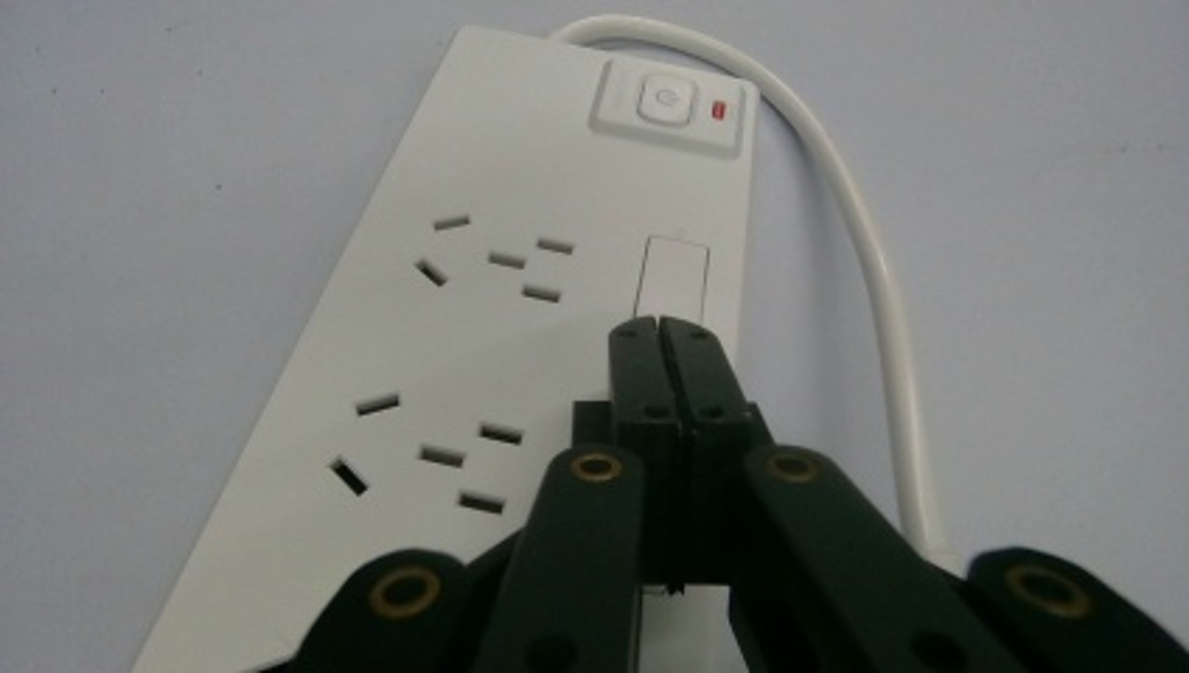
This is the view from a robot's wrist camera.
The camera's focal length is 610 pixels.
The switch @ (666, 93) is approximately 1.2 centimeters in width.
Measured from the camera, the white power strip @ (556, 220) is 13.7 centimeters away.
